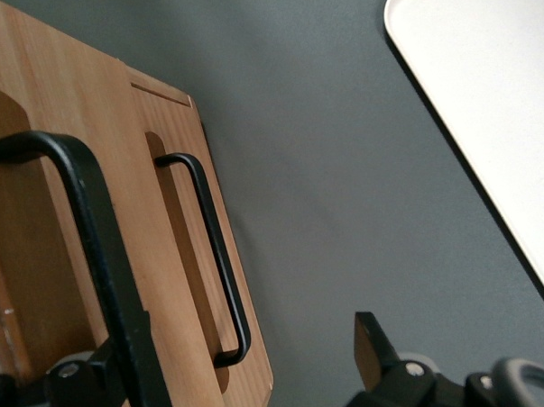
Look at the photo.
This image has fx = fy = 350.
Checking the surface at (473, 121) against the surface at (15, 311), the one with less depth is the surface at (15, 311).
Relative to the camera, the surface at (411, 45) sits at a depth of 33.4cm.
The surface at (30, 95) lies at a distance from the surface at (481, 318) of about 40.8cm.
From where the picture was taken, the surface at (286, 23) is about 35.6cm away.
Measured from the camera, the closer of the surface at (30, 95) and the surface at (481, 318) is the surface at (30, 95).
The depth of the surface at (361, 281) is 37.0cm.
